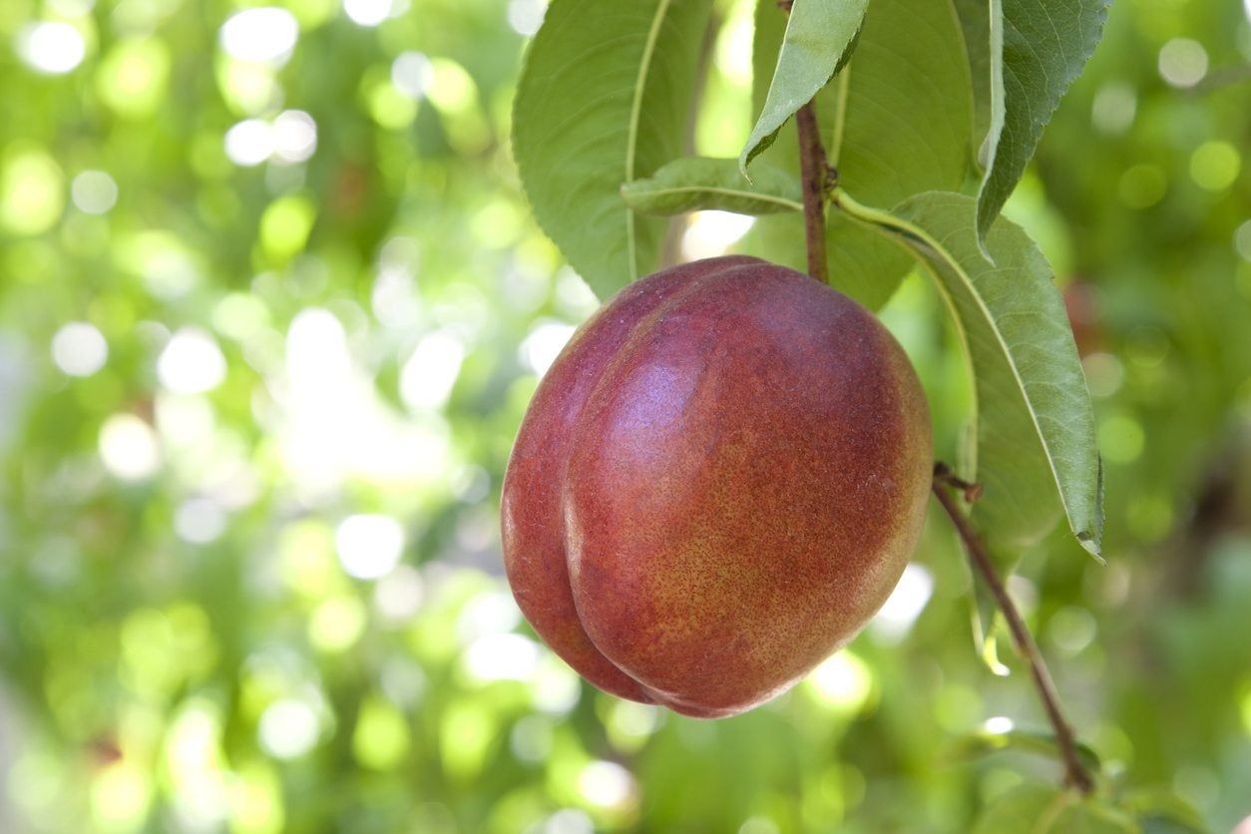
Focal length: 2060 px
**Find the distance between the leaf midrib at (986, 314) and the camera. Measure in mm. Digits only.**
315

**need width of the nectarine
Measure in mm. Digits only.**
67

